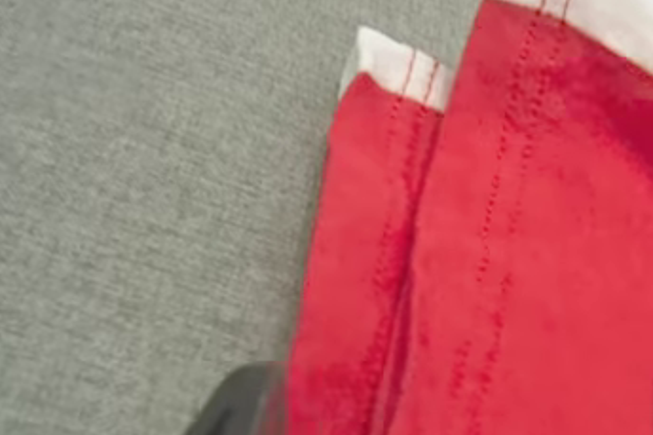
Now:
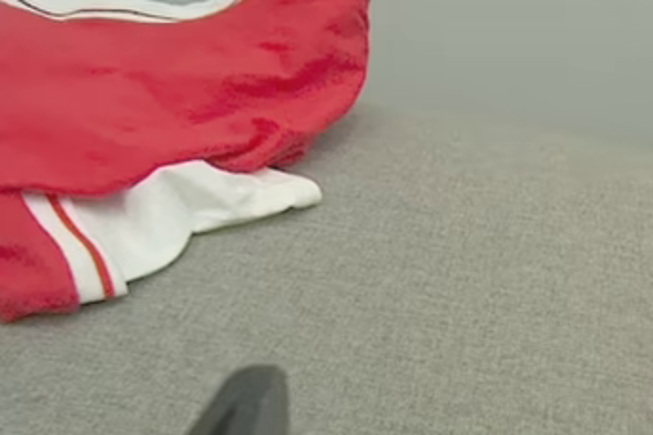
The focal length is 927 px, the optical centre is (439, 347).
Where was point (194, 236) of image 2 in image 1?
out of view
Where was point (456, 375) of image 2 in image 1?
[28, 40]
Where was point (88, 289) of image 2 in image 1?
out of view
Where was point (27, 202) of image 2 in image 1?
out of view
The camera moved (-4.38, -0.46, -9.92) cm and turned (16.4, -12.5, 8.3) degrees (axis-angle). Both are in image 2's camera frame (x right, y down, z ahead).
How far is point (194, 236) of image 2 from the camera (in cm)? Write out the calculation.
In image 1: out of view, so can't triangulate
Depth by eye ≈ 32.8 cm
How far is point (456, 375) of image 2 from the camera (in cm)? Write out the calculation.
In image 1: (28, 40)
Lens distortion: small
Without the rotation = (28, 40) rotated by (-16.4, 12.5, -8.3) degrees = (247, 368)
Parallax in x = 247 − 456 = -209 px
Pixels from centre = 247 − 439 = -192 px
Depth = (focal length × move right − pixels from centre × move ahead) / parallax = (927 × (-4.38) − (-192) × (-9.92)) / (-209) = (-4060.26 − 1904.64) / (-209) = -5964.9 / (-209) = 28.5 cm
